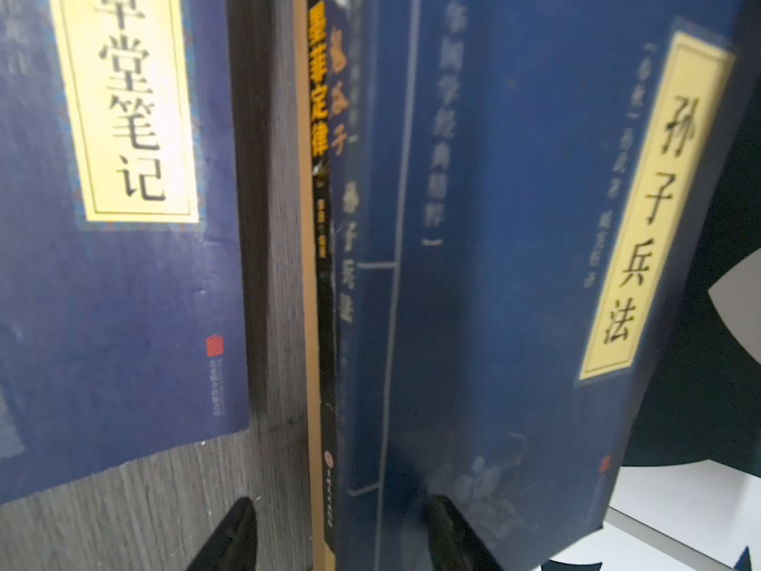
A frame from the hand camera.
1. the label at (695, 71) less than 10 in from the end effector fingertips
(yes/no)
yes
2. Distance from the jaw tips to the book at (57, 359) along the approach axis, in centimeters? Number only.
2.8
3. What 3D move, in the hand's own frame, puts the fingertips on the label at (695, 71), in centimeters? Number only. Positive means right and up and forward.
(9.9, 9.9, 5.4)
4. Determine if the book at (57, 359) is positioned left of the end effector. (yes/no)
yes
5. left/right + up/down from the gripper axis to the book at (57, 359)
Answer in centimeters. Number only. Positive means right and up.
(-8.5, 2.8)
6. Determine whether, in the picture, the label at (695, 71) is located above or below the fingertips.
above
